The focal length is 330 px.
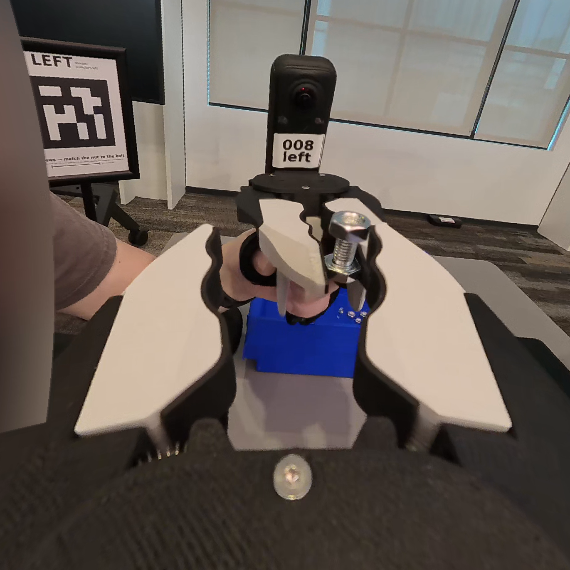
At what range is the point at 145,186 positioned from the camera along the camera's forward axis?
2683mm

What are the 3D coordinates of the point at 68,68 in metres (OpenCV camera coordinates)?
(-0.465, -0.471, 0.681)

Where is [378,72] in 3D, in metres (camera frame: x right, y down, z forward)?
(0.741, -1.702, 2.429)

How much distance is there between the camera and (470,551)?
0.047m

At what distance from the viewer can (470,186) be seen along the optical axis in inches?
113.04

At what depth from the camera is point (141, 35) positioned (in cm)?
109.0

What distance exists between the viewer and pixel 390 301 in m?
0.089

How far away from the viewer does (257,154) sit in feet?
8.887

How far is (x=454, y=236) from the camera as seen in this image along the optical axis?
2778 mm

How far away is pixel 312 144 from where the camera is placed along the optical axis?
0.245 metres

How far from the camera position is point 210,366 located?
0.075m

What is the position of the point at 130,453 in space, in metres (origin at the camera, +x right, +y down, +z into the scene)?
(-0.026, 0.028, 0.062)

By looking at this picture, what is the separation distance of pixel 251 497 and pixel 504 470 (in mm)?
41
